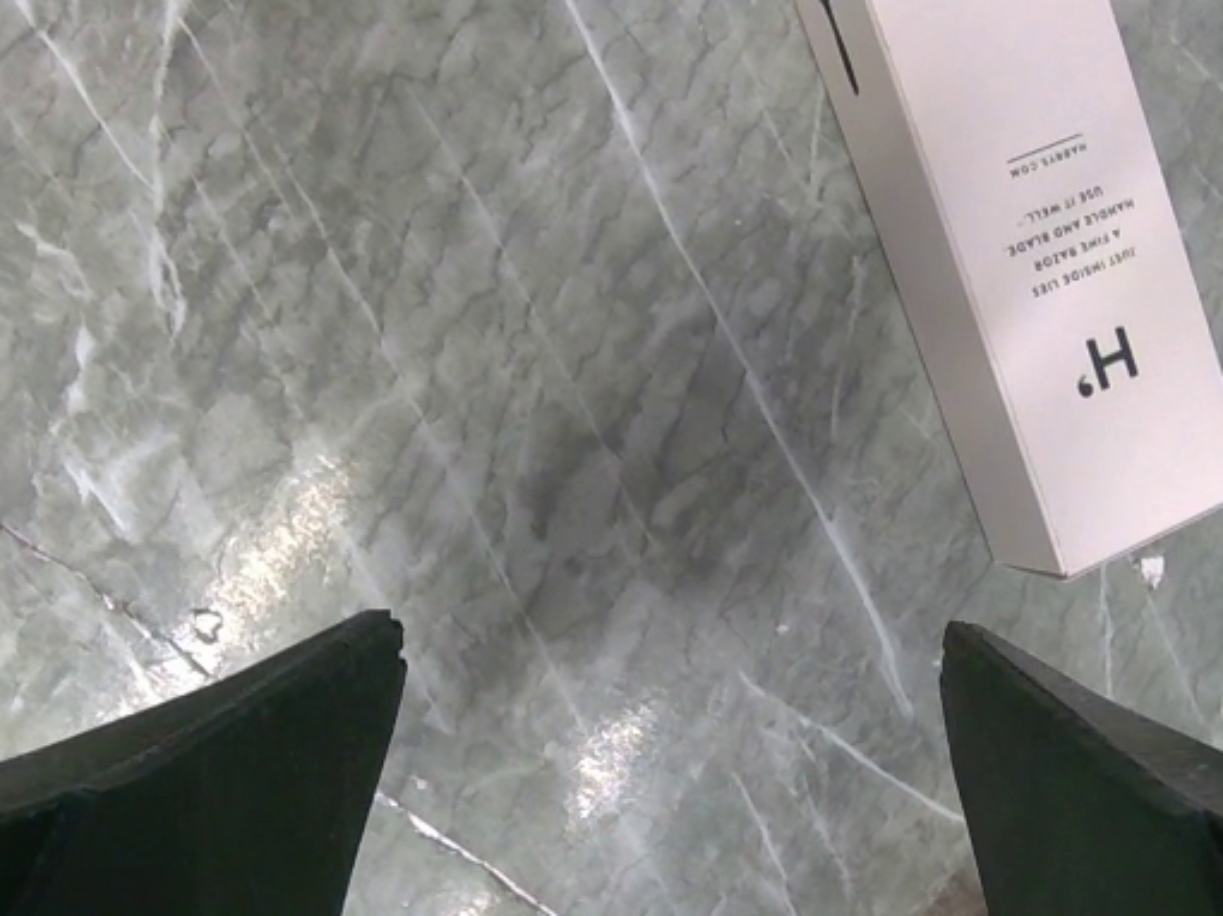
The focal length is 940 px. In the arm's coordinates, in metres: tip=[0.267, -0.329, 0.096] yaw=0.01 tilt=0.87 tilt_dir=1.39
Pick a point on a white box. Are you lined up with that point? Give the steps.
White box: at (974, 65)
Where the gripper would land if lowered straight down: (611, 589)
Gap right in the picture ≈ 0.074 m
Gap up in the picture ≈ 0.118 m
Picture right, in the arm's axes = (cos(yaw), sin(yaw)) = (cos(0.01), sin(0.01)) = (1.000, 0.010)
Picture up, in the arm's axes = (-sin(yaw), cos(yaw)) = (-0.010, 1.000)
Move = gap right * picture right + gap up * picture up = 0.074 * (1.000, 0.010) + 0.118 * (-0.010, 1.000) = (0.073, 0.119) m
New position = tip + move = (0.267, -0.329) + (0.073, 0.119) = (0.340, -0.210) m
Length of the move = sqrt(0.073^2 + 0.119^2) = 0.140 m
Lined up (within 0.02 m)? 0.140 >= 0.02, so no
